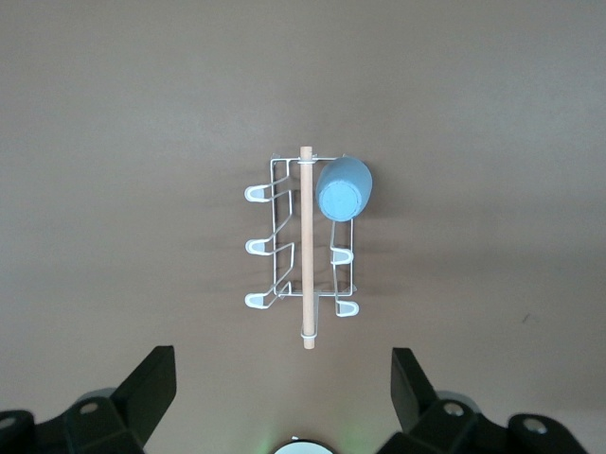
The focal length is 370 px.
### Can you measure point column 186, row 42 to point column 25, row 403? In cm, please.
Around 74.5 centimeters.

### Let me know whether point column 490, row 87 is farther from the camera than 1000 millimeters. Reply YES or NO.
NO.

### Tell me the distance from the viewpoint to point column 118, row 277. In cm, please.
Around 65.3 centimeters.

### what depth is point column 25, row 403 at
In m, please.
Around 0.715 meters.

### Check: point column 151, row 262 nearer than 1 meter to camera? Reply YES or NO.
YES.

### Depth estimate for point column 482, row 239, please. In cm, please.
Around 59.9 centimeters.

